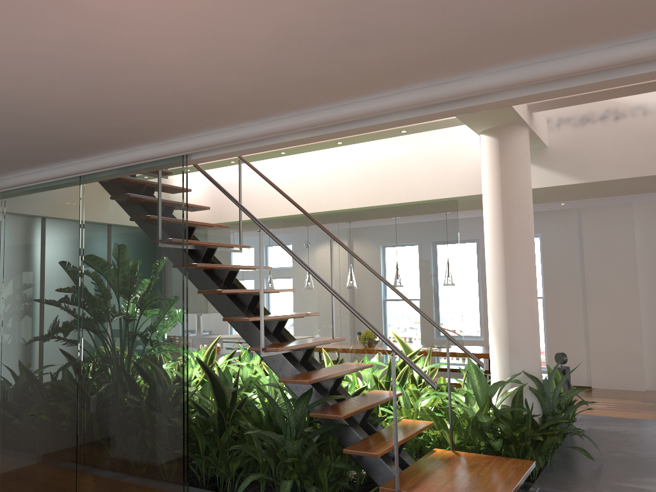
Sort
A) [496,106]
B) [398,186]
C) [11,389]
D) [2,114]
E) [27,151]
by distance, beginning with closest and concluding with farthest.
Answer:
1. [496,106]
2. [2,114]
3. [27,151]
4. [11,389]
5. [398,186]

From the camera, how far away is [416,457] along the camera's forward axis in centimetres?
390

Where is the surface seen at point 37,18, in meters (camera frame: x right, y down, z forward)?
(-0.90, -0.70, 1.75)

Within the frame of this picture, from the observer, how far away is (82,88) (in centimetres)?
235

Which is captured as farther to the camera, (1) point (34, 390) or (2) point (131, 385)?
(1) point (34, 390)

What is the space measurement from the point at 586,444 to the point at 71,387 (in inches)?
139

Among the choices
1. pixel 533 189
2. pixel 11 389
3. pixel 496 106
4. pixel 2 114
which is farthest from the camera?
pixel 533 189

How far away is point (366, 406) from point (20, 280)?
8.55 feet

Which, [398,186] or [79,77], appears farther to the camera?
[398,186]

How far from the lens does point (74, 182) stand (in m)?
3.74

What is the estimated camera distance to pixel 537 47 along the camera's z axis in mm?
2056

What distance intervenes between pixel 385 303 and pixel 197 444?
91.0 inches

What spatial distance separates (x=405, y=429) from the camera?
326 cm

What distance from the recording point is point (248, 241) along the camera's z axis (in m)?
6.12

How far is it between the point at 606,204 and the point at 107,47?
22.2 feet

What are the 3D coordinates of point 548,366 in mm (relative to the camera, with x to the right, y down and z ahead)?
(1724, 946, 4452)

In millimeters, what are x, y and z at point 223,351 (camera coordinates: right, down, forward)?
(-1145, 1152, 6209)

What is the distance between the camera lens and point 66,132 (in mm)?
2958

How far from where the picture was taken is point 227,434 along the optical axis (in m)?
3.34

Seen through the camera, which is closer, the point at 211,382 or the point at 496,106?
the point at 496,106

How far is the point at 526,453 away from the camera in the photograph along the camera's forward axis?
11.0 feet

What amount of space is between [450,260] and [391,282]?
591mm

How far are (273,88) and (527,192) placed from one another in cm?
213
